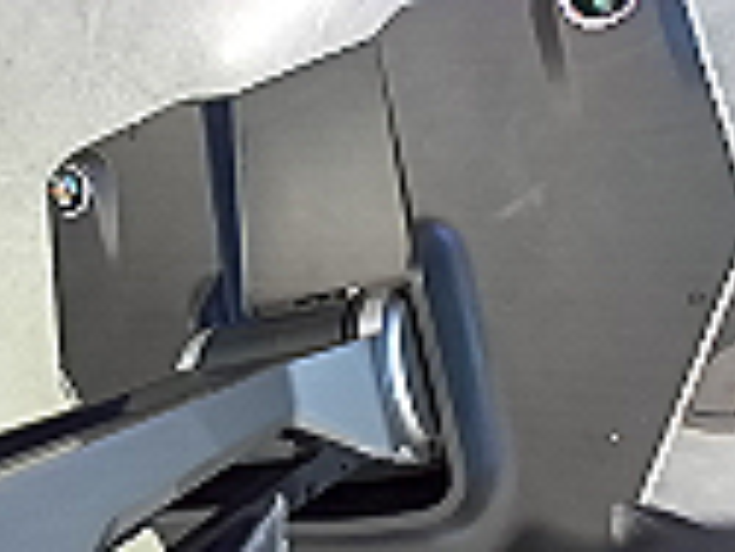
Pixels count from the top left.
distance from camera to point (685, 91)?
Answer:
About 14.2 inches
Say the depth of point (361, 49).
Answer:
About 20.3 inches
Depth to point (108, 249), please.
Answer:
About 22.1 inches
Does the camera see point (661, 243) at a greater distance than point (38, 55)? (yes/no)
Answer:
No
Tell me the distance from the viewpoint to point (549, 466).
Answer:
About 14.5 inches
If I'm looking through this camera, how far away is point (85, 79)?
Answer:
About 36.2 inches
Report the point-to-point distance between point (361, 49) and point (108, 249).
Answer:
About 13.0 inches
